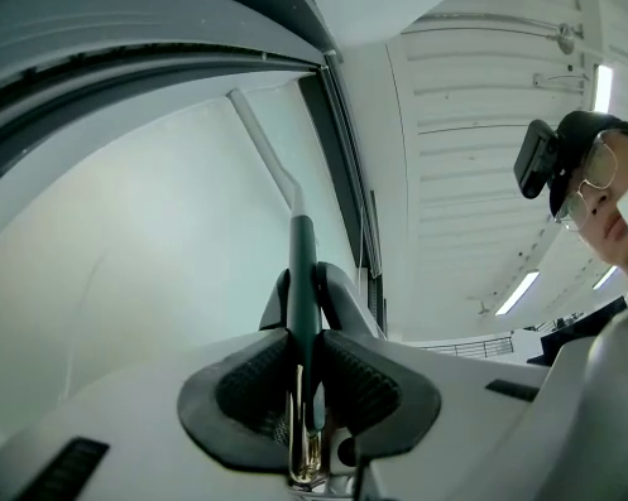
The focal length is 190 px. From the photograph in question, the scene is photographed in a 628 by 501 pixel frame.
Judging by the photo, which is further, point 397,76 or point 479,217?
point 479,217

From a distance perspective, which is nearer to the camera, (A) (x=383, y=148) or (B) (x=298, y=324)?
(B) (x=298, y=324)

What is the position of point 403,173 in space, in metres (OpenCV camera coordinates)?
(0.652, -0.549, 1.249)

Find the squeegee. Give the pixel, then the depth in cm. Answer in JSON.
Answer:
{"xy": [301, 277], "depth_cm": 11.1}

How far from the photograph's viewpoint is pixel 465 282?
231.5 centimetres

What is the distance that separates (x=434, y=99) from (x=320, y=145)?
121.3 centimetres

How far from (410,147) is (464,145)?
54.5 cm

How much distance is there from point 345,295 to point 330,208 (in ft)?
1.563

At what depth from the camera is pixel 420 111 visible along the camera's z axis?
1066mm

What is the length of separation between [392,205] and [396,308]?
1826mm

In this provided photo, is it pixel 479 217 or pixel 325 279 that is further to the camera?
pixel 479 217

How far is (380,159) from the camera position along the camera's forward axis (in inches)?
46.60

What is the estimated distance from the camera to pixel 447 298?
2628mm

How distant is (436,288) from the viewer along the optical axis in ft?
8.178

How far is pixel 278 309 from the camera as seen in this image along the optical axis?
10.8 cm

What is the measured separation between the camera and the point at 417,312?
2991mm

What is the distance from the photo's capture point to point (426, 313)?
3.002 meters

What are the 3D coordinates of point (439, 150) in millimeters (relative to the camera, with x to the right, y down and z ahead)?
(988, -766, 1240)
